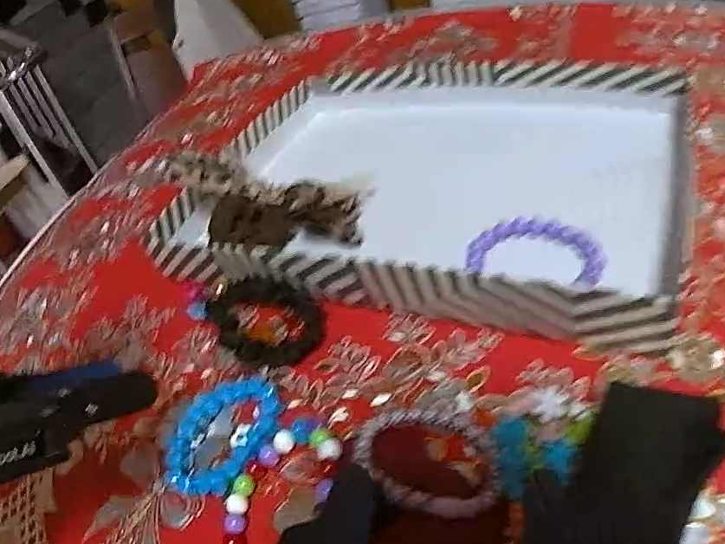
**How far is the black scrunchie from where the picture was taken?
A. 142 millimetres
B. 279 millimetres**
B.

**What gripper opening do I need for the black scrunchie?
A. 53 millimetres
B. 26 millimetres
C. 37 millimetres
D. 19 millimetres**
A.

